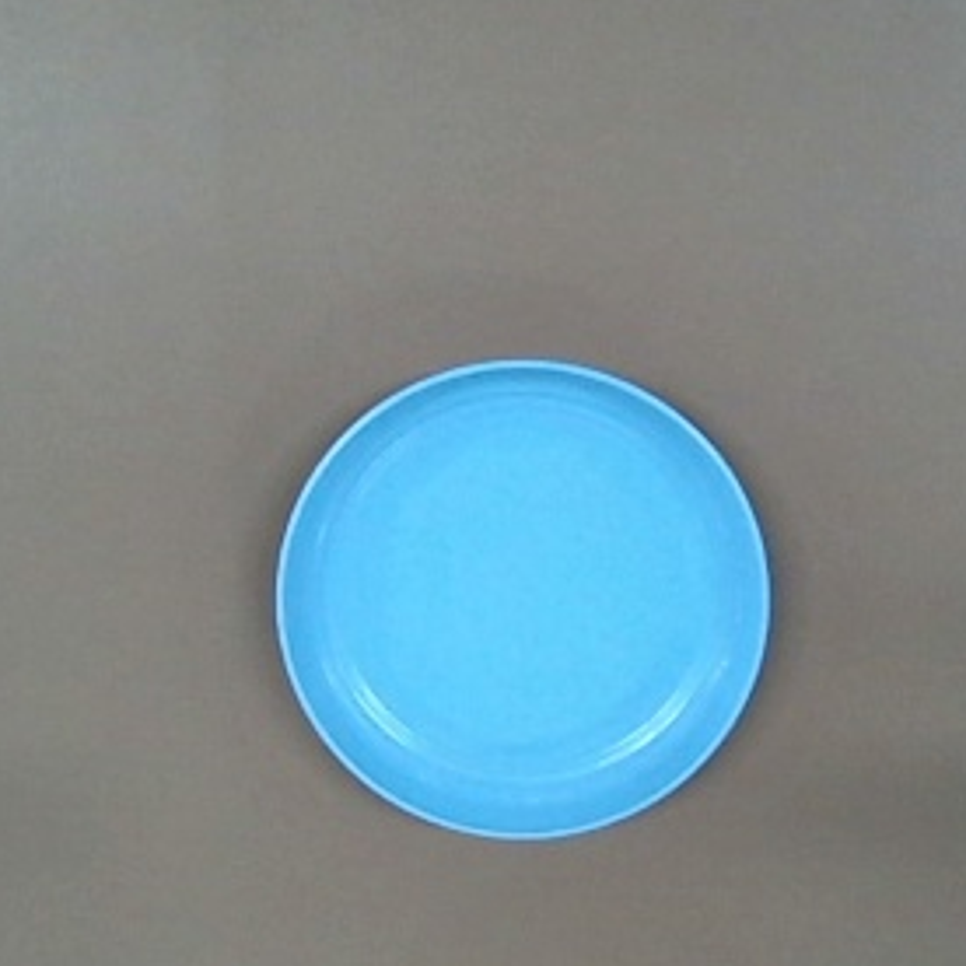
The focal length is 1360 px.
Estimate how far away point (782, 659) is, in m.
0.574
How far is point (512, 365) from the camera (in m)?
0.538
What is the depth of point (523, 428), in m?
0.552
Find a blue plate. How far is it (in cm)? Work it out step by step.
Location: (526, 575)
Edges: (278, 600), (768, 600)
Size in pixels = 768 - 278 = 490 px
Actual size ~ 20.0 cm
Distance from the camera = focal length * actual size / size in pixels = 1360 * 20.0 / 490 = 55.5 cm
